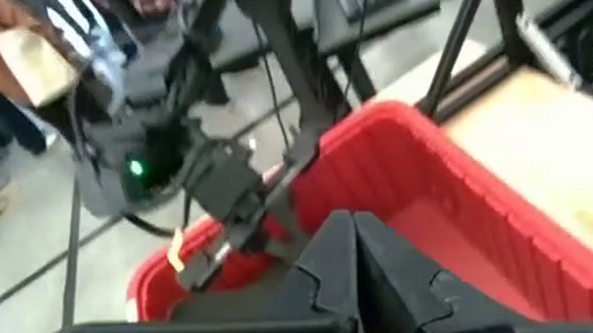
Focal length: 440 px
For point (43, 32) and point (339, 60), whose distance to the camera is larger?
point (43, 32)
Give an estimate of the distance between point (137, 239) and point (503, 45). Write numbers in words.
two hundred nineteen centimetres
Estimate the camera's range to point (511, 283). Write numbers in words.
fifty-three centimetres
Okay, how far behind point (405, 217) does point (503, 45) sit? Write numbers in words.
fifteen centimetres
